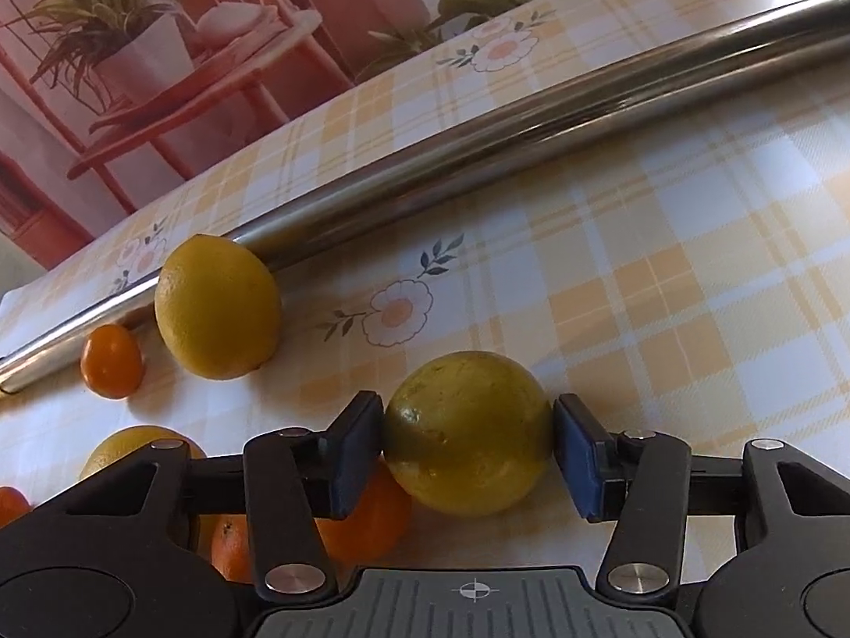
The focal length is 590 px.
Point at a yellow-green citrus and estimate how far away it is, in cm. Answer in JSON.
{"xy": [468, 434], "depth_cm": 12.4}
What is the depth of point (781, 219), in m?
0.172
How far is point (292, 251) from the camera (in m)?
0.257
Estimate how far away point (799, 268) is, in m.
0.161
